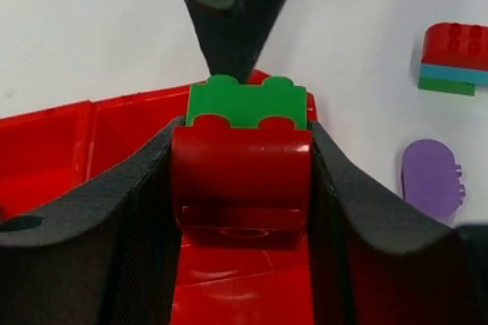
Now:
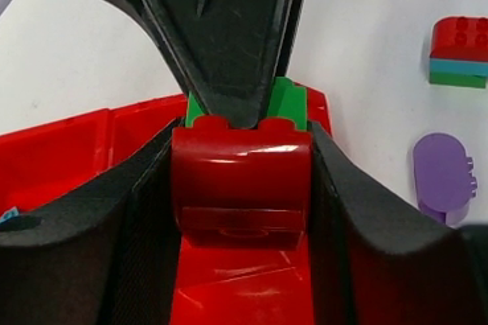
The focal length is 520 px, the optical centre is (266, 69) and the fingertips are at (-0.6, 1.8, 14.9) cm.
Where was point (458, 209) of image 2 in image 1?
[446, 216]
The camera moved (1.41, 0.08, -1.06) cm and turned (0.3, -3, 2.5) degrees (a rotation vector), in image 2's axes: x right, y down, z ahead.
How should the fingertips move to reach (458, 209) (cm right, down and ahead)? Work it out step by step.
Same point in image 1: (446, 216)
Lens distortion: small
Without the rotation = (446, 216) rotated by (-0.3, 3, -2.5) degrees = (484, 213)
Shift in x = 484 - 458 = 26 px
Pixels from centre = 484 - 266 = 218 px
Depth = (focal length * move right - pixels from centre * move ahead) / shift = (520 * 1.41 - 218 * (-1.06)) / 26 = (733.2 - (-231.08)) / 26 = 964.28 / 26 = 37.1 cm
Right of the camera ~ 13.8 cm
Down from the camera ~ 10.1 cm
From the fingertips = (right, down, depth) - fingertips = (13.8, 10.1, 37.1) - (-0.6, 1.8, 14.9) = (14.4, 8.3, 22.2) cm
Would closing now pinch that exact spot? no
